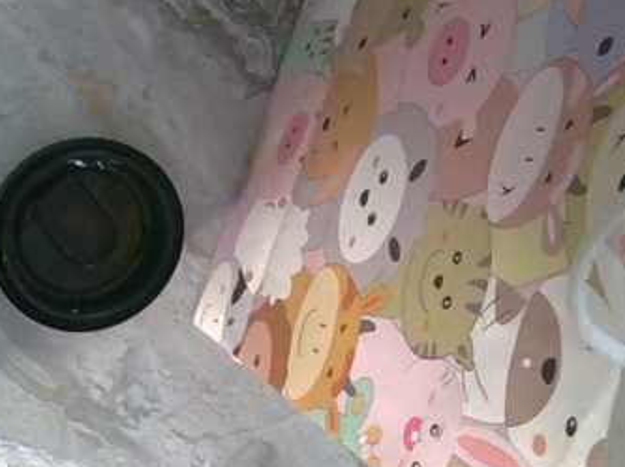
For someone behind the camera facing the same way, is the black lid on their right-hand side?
No

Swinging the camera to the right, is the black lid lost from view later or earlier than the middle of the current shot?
Earlier

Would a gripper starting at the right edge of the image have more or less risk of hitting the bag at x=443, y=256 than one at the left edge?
More

